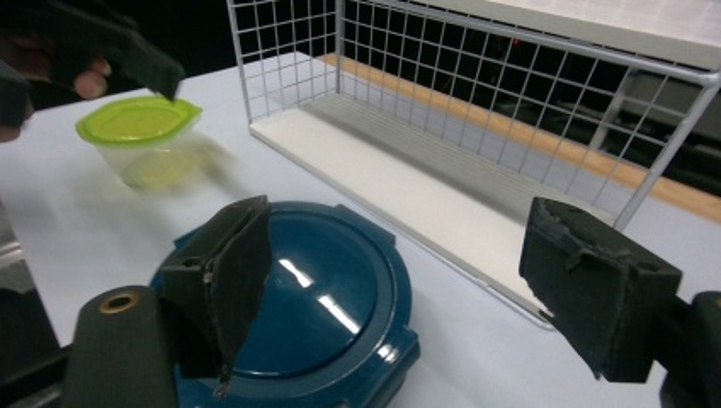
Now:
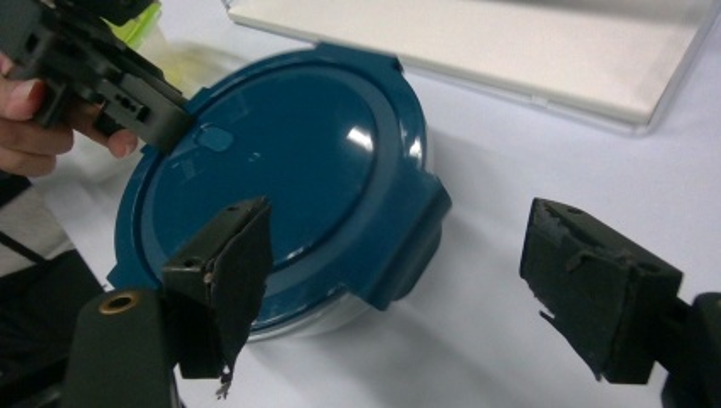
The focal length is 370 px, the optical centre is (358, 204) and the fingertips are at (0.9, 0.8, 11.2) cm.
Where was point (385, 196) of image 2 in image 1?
[376, 346]
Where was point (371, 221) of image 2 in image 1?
[362, 364]
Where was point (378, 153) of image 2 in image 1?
[373, 307]
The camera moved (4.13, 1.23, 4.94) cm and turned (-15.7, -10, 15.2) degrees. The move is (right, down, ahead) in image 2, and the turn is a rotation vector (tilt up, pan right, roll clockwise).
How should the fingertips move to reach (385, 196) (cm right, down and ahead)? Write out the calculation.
Same point in image 1: (376, 346)
Lens distortion: small
Corrected for the turn = (376, 346) rotated by (15.7, 10, -15.2) degrees = (461, 224)
Parallax in x = 461 − 385 = 76 px
Pixels from centre = 461 − 358 = 103 px
Depth = (focal length × move right − pixels from centre × move ahead) ÷ parallax = (370 × 4.13 − 103 × 4.94) ÷ 76 = (1528.1 − 508.82) ÷ 76 = 1019.28 ÷ 76 = 13.4 cm
Right of the camera = (x − centre x) × depth ÷ focal length = (385 − 358) × 13.4 ÷ 370 = 1.0 cm
Down from the camera = (y − centre y) × depth ÷ focal length = (196 − 204) × 13.4 ÷ 370 = -0.3 cm
Offset = (right, down, depth) − fingertips = (1.0, -0.3, 13.4) − (0.9, 0.8, 11.2) = (0.1, -1.1, 2.2) cm
Would the fingertips close on that exact spot? no
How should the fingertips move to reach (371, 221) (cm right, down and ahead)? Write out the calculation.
Same point in image 1: (362, 364)
Lens distortion: small
Corrected for the turn = (362, 364) rotated by (15.7, 10, -15.2) degrees = (451, 243)
Parallax in x = 451 − 371 = 80 px
Pixels from centre = 451 − 358 = 93 px
Depth = (focal length × move right − pixels from centre × move ahead) ÷ parallax = (370 × 4.13 − 93 × 4.94) ÷ 80 = (1528.1 − 459.42) ÷ 80 = 1068.68 ÷ 80 = 13.4 cm
Right of the camera = (x − centre x) × depth ÷ focal length = (371 − 358) × 13.4 ÷ 370 = 0.5 cm
Down from the camera = (y − centre y) × depth ÷ focal length = (221 − 204) × 13.4 ÷ 370 = 0.6 cm
Offset = (right, down, depth) − fingertips = (0.5, 0.6, 13.4) − (0.9, 0.8, 11.2) = (-0.4, -0.2, 2.2) cm
Would the fingertips close on that exact spot? no
